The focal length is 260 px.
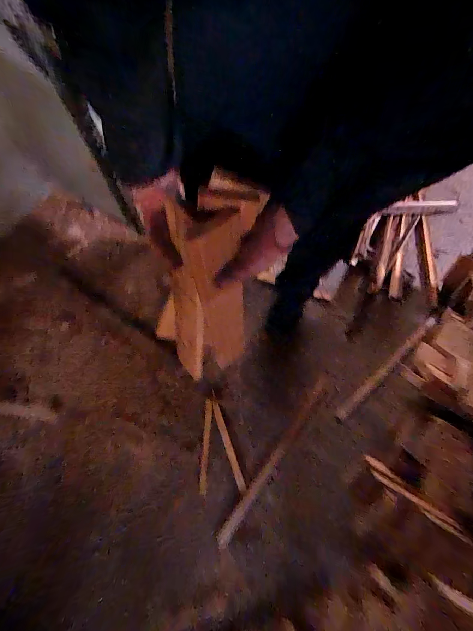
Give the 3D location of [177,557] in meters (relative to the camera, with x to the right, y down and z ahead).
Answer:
(-0.132, 0.545, 0.586)

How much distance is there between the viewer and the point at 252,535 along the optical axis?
24.72 inches

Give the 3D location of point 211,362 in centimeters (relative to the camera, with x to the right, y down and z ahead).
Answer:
(-7.4, 13.8, 76.8)

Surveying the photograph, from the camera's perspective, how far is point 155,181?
1.195 feet

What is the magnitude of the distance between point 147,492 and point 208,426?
20.7 centimetres

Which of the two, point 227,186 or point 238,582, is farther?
point 238,582

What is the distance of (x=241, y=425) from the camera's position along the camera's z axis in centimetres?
71.8

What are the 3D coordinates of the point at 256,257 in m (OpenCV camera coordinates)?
(0.029, -0.085, 0.379)

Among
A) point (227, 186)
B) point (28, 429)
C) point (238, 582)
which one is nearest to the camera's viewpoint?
point (227, 186)

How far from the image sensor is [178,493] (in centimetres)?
65.5

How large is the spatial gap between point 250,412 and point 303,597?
37.5 centimetres

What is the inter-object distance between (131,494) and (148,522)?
0.072 metres

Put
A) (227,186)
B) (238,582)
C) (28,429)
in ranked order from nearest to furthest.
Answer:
(227,186)
(238,582)
(28,429)

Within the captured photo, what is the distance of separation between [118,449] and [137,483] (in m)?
0.096

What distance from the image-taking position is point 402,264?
856mm

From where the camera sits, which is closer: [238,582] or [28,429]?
[238,582]

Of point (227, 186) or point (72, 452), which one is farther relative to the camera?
point (72, 452)

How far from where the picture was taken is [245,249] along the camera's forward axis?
15.13 inches

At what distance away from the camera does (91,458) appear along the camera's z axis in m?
0.638

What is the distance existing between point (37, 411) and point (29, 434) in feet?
0.195

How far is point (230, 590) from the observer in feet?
1.835

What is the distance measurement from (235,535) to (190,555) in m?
0.109

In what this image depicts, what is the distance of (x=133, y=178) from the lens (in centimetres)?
35.5
